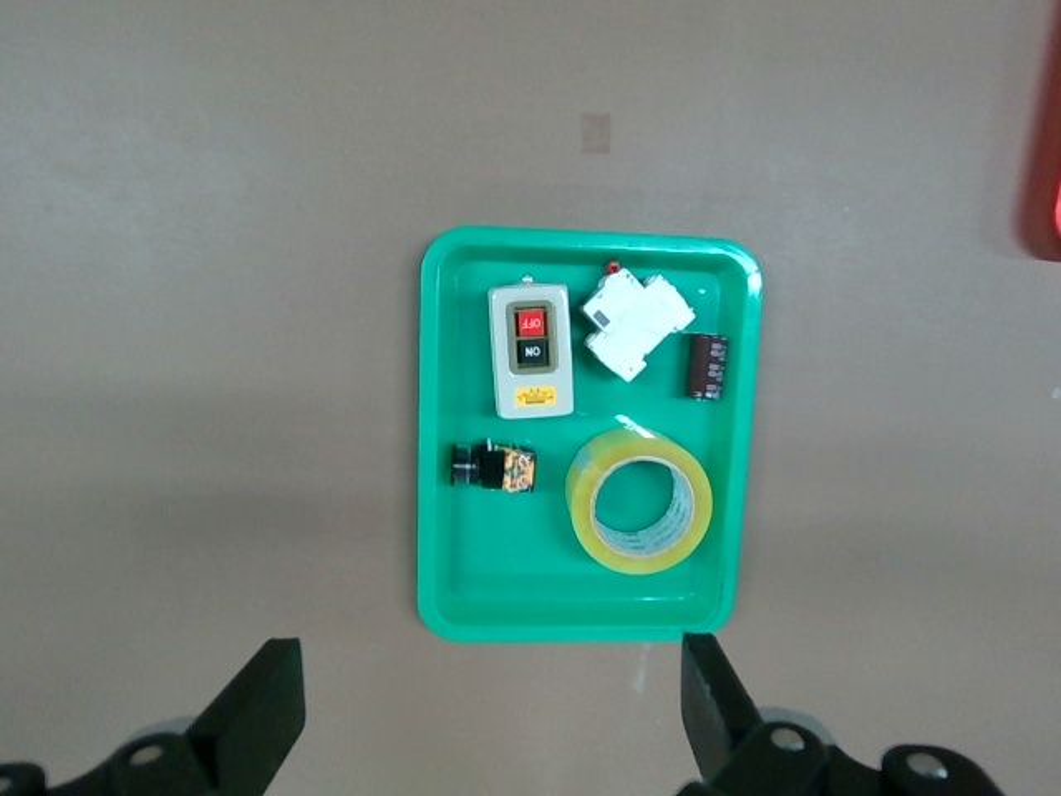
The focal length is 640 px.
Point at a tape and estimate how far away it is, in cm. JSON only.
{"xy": [647, 551], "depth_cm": 51.4}
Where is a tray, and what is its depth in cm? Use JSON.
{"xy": [506, 572], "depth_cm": 54.9}
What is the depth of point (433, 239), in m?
0.50
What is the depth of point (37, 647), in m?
0.53
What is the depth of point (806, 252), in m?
0.53
